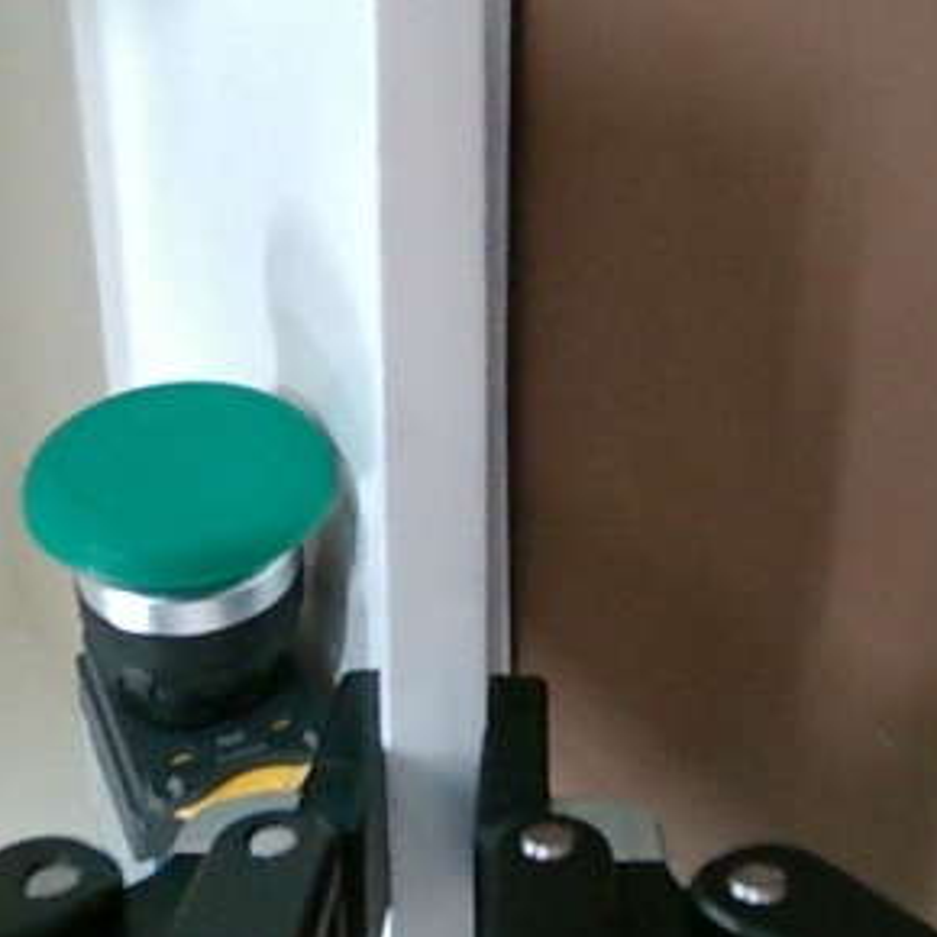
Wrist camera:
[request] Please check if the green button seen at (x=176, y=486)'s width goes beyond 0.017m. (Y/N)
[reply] Y.
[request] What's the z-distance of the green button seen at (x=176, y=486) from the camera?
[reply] About 15.2cm.
